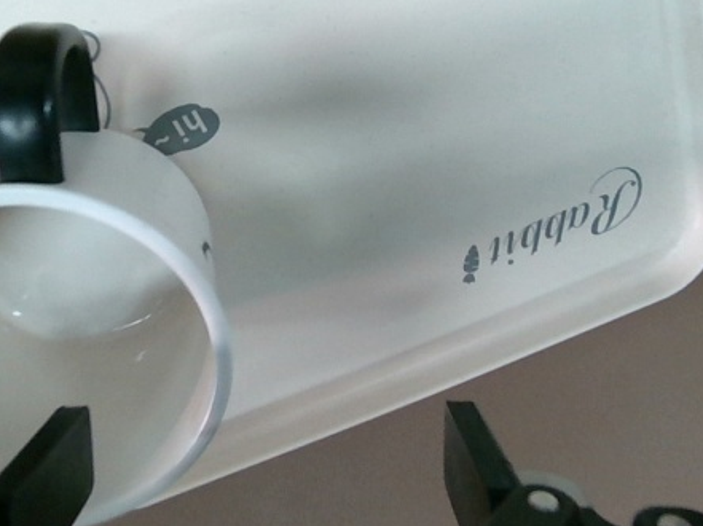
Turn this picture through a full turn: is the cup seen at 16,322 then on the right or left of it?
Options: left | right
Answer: left
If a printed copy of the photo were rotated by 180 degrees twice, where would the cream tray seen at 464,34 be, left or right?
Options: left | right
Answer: right
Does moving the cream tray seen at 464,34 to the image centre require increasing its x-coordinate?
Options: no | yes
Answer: no
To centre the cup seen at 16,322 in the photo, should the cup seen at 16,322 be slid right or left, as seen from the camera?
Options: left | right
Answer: right
